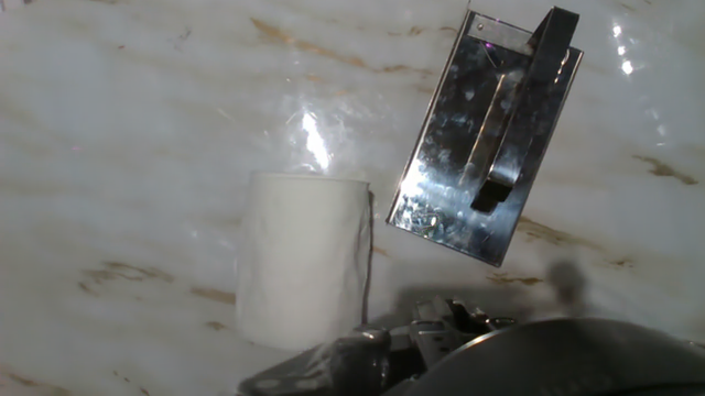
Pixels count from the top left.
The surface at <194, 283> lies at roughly 15.6 in from the camera.
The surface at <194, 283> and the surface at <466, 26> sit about 11.7 in from each other.
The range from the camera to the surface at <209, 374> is 15.5 in.
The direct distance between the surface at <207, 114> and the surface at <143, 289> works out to 5.8 in.
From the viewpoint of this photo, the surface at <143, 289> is 15.5 in away.
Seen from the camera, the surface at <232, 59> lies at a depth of 15.7 in.
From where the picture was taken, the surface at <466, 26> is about 15.7 in away.
